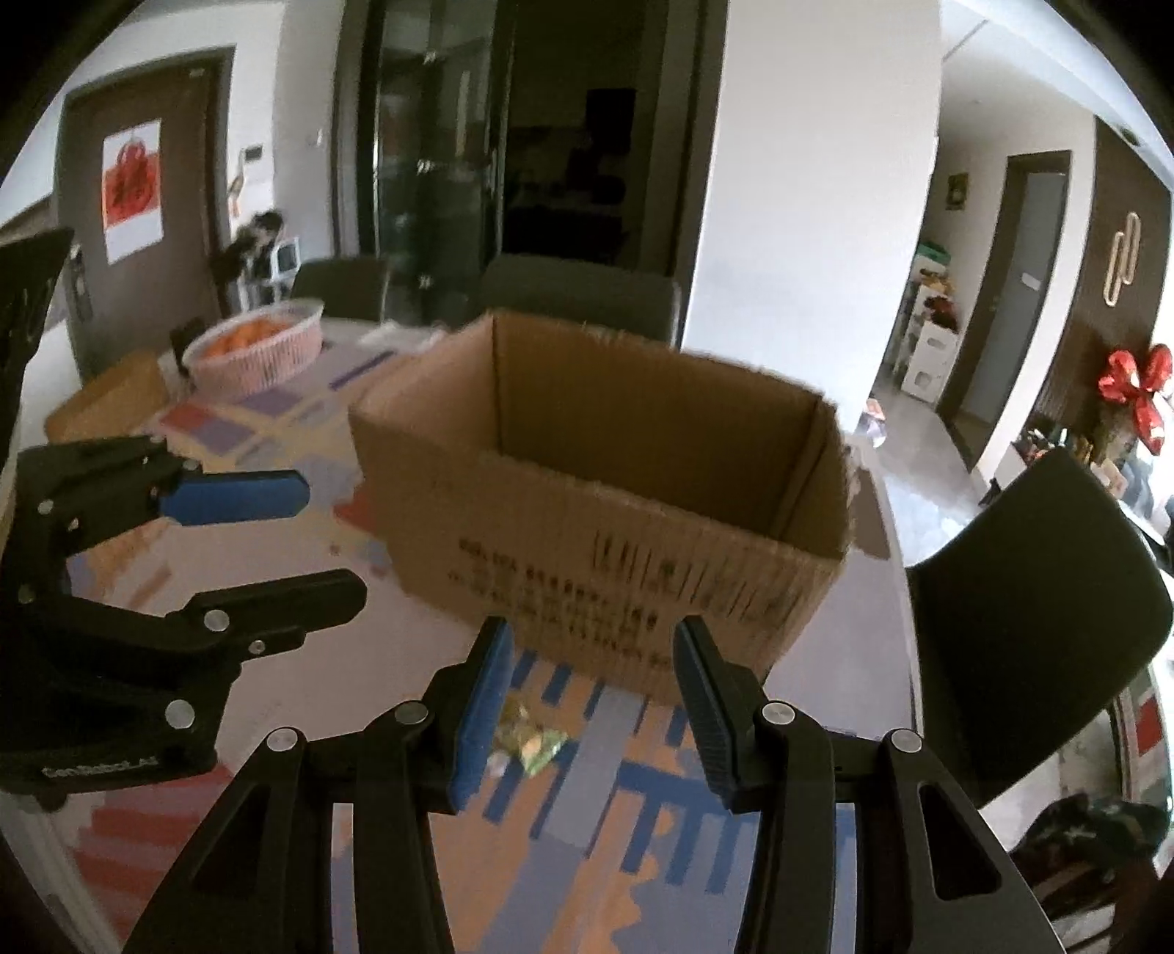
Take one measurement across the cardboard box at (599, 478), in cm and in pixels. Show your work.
True size ≈ 20.2 cm
Edge pixels: (546, 656), (641, 339)
Size in the image = sqrt((641 - 546)^2 + (656 - 339)^2) = 331 px
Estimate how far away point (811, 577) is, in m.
0.14
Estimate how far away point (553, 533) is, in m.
0.18
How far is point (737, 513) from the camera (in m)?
0.32
